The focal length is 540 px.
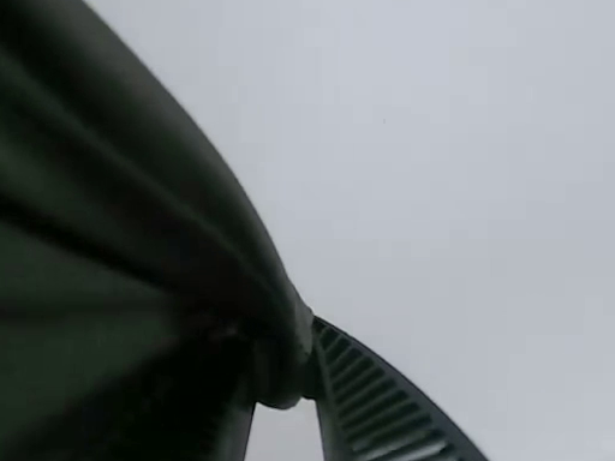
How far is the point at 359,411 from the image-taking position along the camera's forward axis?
9.6 cm

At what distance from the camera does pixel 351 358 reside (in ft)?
0.37

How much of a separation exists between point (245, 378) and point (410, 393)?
32 millimetres

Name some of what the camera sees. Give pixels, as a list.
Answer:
- dark fabric (75, 245)

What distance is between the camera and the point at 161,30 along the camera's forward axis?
10.08 inches

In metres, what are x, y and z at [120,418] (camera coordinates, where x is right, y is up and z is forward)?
(-0.030, -0.030, 0.090)

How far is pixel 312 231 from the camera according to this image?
0.985 feet

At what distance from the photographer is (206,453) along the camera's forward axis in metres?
0.09

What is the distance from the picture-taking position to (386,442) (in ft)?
0.29

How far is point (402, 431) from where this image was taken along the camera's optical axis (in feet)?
0.30

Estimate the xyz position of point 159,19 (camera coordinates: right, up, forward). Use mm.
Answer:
(-69, 98, 254)

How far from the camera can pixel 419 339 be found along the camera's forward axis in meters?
0.33
